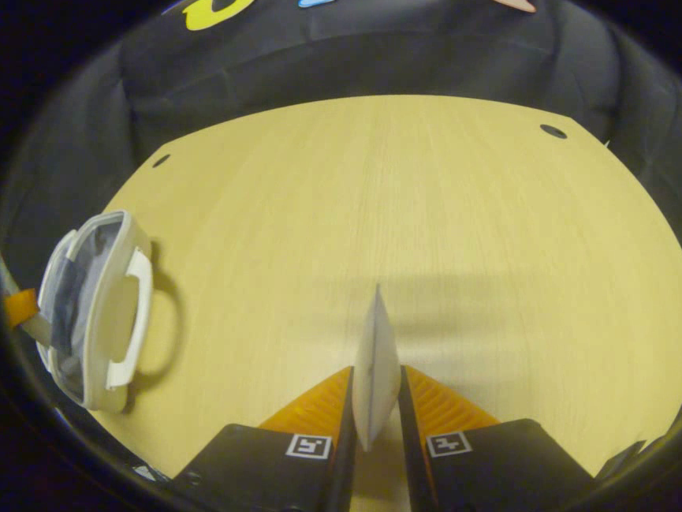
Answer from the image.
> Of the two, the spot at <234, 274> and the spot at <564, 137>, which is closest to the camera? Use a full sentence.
For the spot at <234, 274> versus the spot at <564, 137>, closer to the camera is the spot at <234, 274>.
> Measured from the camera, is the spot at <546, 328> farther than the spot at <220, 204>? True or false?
false
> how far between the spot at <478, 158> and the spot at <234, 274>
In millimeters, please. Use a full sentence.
The real-world distance between the spot at <478, 158> and the spot at <234, 274> is approximately 292mm.
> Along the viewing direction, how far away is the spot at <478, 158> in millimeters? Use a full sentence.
Seen from the camera, the spot at <478, 158> lies at a depth of 238mm.
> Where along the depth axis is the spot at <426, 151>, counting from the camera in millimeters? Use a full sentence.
Relative to the camera, the spot at <426, 151> sits at a depth of 256mm.
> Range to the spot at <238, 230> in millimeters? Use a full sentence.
The distance between the camera and the spot at <238, 230> comes out to 235mm.
